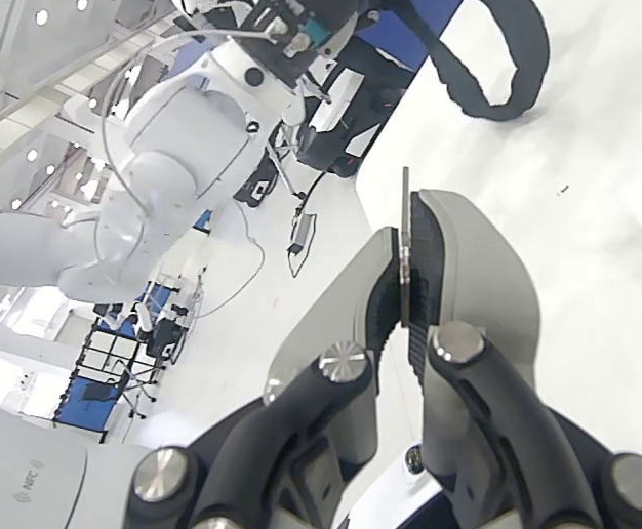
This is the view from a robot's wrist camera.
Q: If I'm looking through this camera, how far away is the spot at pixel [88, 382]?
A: 191.2 inches
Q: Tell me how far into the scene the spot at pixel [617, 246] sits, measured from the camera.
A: 12.1 inches
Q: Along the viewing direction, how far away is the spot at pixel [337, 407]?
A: 3.2 inches
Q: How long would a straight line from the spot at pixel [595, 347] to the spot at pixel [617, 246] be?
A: 2.8 inches
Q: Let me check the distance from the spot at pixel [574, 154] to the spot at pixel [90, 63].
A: 287.3 inches
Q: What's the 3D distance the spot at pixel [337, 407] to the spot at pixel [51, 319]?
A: 249.8 inches
